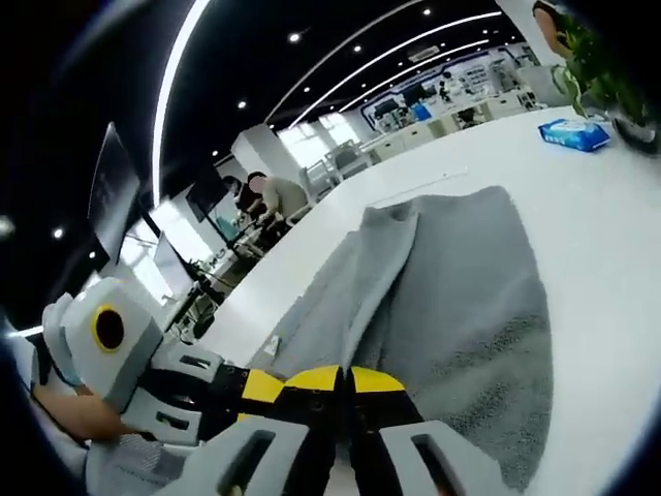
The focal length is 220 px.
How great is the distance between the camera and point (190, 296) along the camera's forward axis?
0.64m

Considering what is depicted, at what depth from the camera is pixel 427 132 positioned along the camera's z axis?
201.3 centimetres

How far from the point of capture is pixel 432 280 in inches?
7.67

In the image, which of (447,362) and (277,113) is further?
(277,113)

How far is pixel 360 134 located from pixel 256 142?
129.63 inches

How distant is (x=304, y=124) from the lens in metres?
4.92

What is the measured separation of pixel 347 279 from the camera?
1.035 ft

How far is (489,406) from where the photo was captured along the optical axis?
9.0 cm

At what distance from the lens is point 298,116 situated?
4474 mm

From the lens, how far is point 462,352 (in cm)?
12.7

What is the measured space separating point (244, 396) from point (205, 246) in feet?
14.80

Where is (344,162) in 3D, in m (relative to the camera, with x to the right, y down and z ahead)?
(0.054, -1.296, 2.572)

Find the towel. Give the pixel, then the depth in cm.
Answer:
(454, 299), 16.5 cm

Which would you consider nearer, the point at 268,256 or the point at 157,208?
the point at 268,256

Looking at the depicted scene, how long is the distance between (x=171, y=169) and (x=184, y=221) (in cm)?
109.8

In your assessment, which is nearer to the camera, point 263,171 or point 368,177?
point 368,177

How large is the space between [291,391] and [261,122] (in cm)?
498.0

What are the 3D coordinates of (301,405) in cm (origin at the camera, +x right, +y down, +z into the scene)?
(-1.5, 5.3, 6.9)
